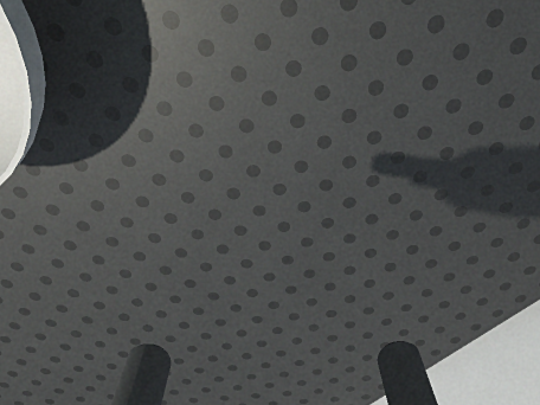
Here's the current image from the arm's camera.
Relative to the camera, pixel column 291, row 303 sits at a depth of 35.4 cm.
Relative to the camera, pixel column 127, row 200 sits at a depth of 29.6 cm.
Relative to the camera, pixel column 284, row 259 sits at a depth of 32.6 cm.
